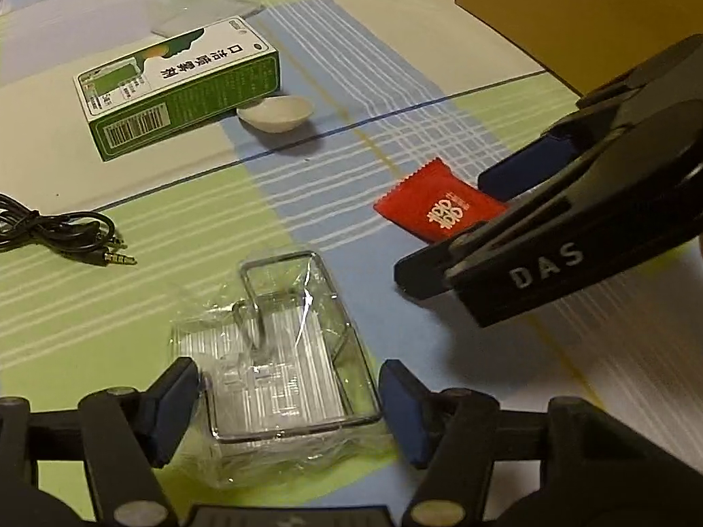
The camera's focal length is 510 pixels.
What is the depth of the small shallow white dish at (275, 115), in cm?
27.6
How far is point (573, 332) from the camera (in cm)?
19.7
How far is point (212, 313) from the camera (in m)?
0.190
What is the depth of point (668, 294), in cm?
20.7
